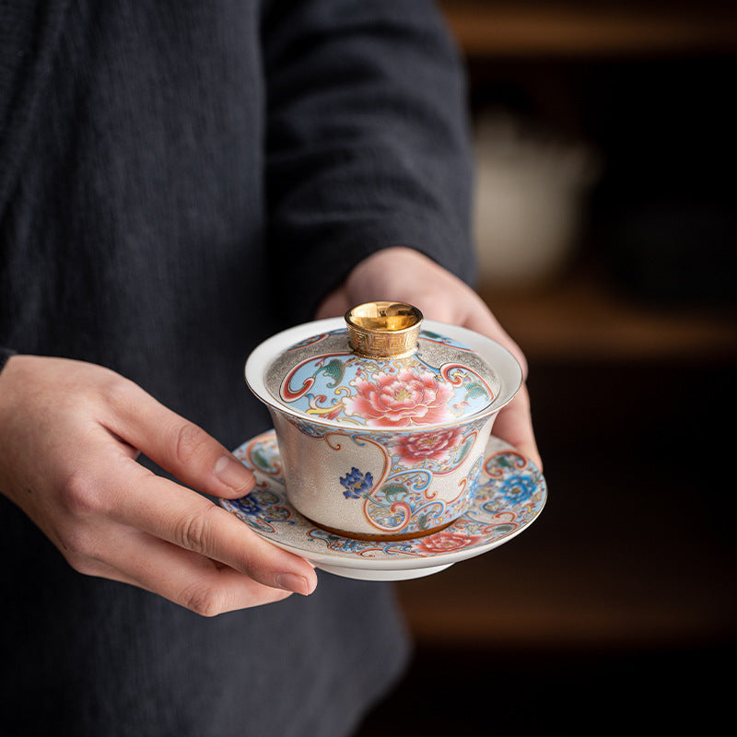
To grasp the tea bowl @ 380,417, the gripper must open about 0.083 m.
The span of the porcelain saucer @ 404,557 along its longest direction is 0.112 m.
